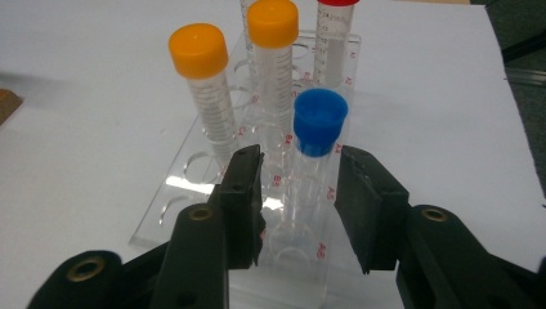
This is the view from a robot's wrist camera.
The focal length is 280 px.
Prompt: Find the distance between the spot at (198,178) and the camera.
Response: 128 mm

Prompt: Find the distance between the spot at (316,110) and the camera.
Response: 85 mm

Prompt: Find the distance between the spot at (473,39) and the camera.
Response: 280 mm

Prompt: Find the distance between the spot at (459,106) and the camera.
Response: 233 mm

Prompt: Find the distance between the spot at (430,65) and the camera.
Response: 264 mm

Prompt: Find the distance between the spot at (304,277) and the camera.
Response: 100 mm

